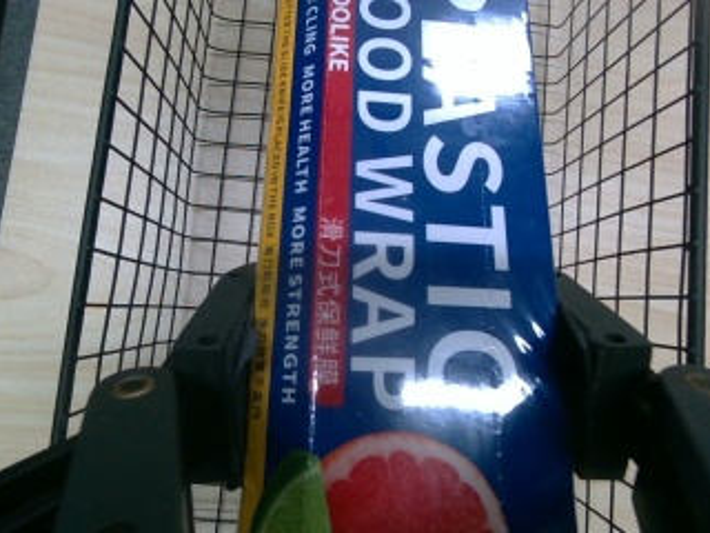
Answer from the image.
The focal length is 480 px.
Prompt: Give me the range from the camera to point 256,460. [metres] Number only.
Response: 0.074

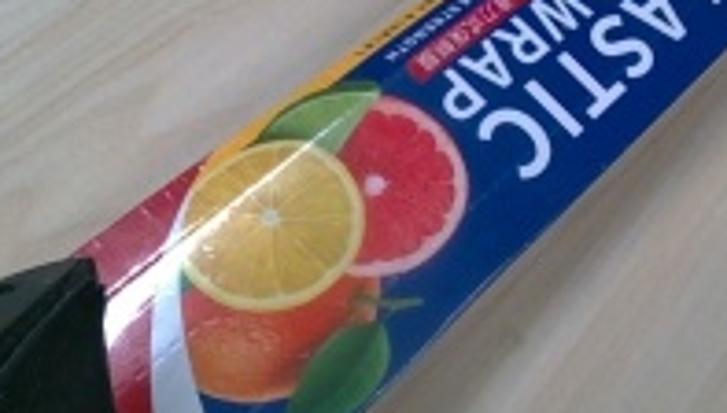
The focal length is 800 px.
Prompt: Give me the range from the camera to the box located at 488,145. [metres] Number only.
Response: 0.144

